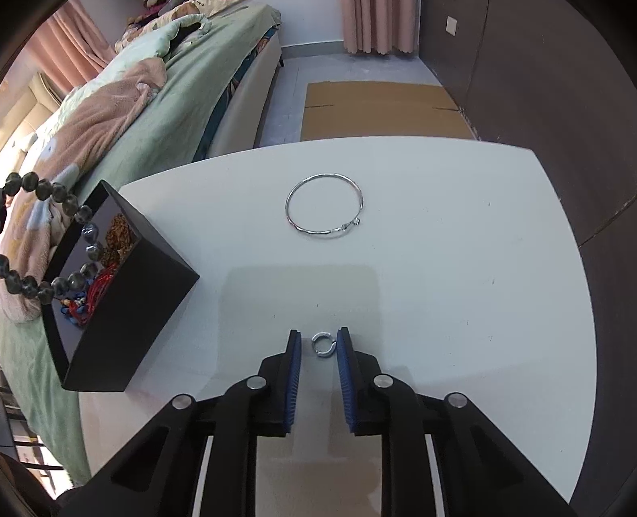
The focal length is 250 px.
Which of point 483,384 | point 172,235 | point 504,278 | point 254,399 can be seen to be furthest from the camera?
point 172,235

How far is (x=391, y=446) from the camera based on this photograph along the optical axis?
1.80 inches

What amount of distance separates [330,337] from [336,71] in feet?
4.582

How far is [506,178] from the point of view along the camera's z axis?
15.0 centimetres

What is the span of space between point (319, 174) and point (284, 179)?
0.085ft

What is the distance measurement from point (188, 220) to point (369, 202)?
13.6 cm

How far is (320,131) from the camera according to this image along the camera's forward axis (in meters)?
0.833

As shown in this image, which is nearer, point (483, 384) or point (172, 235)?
point (483, 384)

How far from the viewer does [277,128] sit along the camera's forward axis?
877mm

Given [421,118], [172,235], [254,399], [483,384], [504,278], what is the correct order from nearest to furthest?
[254,399] < [483,384] < [504,278] < [172,235] < [421,118]

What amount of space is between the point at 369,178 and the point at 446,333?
0.369 ft

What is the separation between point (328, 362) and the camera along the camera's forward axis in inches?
4.85

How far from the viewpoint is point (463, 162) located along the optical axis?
0.161 meters

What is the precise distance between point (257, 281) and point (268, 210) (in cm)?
5.1

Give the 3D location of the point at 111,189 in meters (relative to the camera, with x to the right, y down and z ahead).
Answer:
(-0.153, -0.055, 0.131)

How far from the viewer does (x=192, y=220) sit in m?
0.173

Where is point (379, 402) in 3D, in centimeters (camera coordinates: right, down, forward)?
(2.0, 4.6, 6.8)

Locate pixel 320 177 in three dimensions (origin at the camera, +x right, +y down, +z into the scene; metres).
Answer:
(0.001, -0.058, 0.171)

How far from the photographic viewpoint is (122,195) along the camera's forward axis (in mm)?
205

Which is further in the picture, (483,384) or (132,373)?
(132,373)

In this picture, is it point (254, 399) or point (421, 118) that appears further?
point (421, 118)

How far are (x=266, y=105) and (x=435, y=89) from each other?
812 millimetres

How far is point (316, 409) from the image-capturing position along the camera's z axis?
113mm
